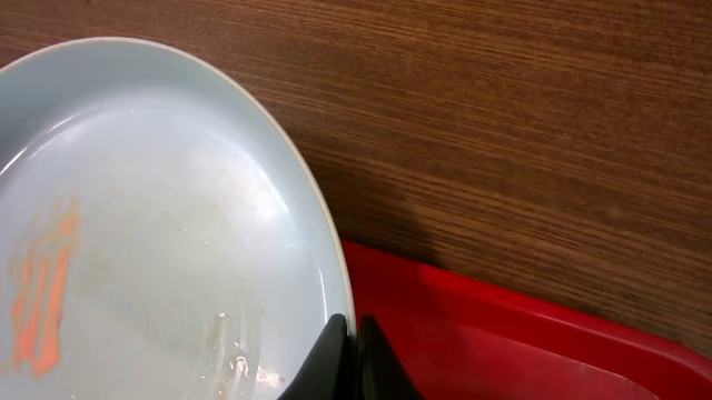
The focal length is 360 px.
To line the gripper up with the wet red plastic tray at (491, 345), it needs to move 4.7 cm right.
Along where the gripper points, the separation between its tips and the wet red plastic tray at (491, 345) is 1.8 cm.
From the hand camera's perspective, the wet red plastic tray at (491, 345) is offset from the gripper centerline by 2.4 cm down.
